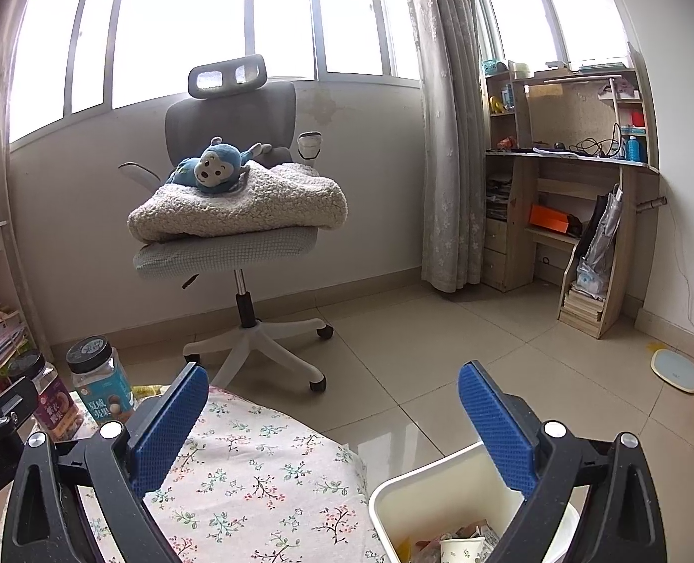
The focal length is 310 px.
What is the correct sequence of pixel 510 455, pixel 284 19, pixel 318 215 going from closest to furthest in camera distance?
pixel 510 455
pixel 318 215
pixel 284 19

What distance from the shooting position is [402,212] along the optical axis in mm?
1531

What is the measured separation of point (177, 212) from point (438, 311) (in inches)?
43.63

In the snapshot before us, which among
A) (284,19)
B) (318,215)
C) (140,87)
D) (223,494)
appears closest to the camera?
(223,494)

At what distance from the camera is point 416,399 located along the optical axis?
83.8 cm

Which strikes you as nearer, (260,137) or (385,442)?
(385,442)

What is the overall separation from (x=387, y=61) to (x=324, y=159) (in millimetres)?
655

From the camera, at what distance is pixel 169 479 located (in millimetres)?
324

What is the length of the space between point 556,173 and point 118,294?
2.188 metres

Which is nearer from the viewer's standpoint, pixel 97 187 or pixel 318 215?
pixel 318 215

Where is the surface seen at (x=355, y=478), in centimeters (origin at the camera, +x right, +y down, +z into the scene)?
(1.4, 27.0, 36.0)

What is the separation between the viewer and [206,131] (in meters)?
0.955

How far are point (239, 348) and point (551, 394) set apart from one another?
99.2 centimetres

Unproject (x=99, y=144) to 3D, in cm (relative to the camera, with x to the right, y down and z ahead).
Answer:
(-102.1, -57.3, 87.2)

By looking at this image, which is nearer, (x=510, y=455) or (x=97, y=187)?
(x=510, y=455)

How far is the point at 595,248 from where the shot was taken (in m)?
0.879

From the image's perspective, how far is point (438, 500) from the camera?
0.365 m

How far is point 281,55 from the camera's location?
1.105 metres

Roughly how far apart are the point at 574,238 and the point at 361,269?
3.541ft

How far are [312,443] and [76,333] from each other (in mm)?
1365

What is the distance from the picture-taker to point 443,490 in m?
0.361

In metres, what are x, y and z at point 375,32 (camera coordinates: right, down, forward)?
(0.160, -1.284, 1.202)

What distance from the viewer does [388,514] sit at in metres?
0.328
